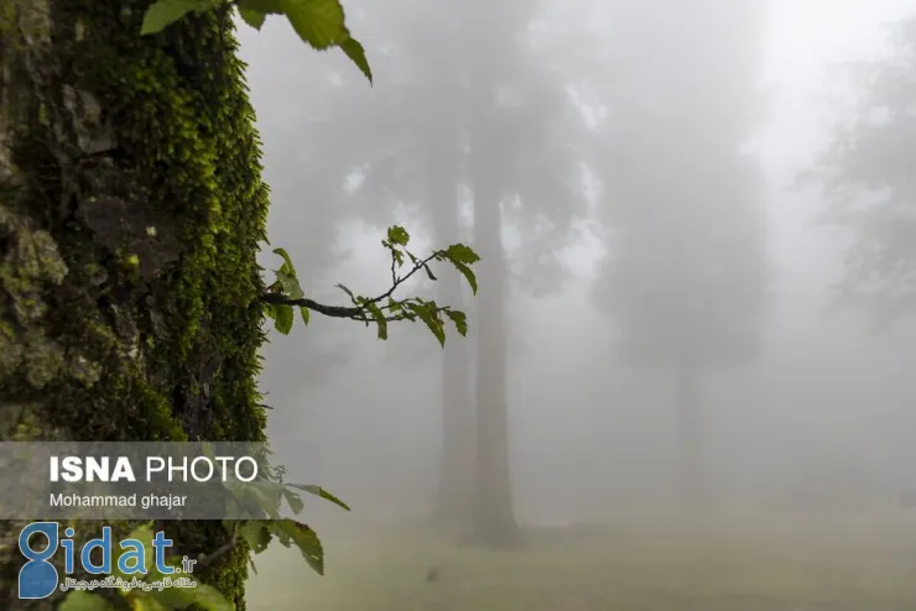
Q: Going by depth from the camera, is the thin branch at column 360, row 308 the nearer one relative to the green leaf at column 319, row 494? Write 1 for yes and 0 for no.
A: 0
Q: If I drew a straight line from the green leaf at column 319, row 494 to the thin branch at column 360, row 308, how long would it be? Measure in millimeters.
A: 224 mm
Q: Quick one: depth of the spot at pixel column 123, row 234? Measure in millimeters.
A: 488 mm
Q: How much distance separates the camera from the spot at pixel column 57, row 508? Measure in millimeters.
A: 444 mm
